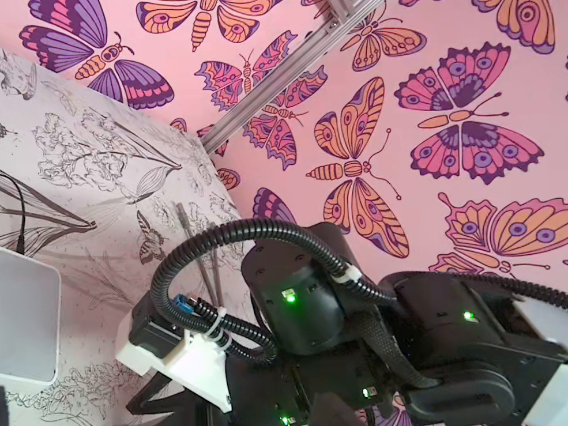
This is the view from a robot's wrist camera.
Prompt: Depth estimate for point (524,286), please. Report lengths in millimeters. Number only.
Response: 341

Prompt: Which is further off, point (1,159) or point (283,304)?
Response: point (1,159)

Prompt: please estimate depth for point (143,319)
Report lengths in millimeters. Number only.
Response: 246

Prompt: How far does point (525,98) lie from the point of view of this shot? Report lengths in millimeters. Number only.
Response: 777

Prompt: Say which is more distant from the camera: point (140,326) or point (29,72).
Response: point (29,72)

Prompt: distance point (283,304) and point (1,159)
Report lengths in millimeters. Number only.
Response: 331

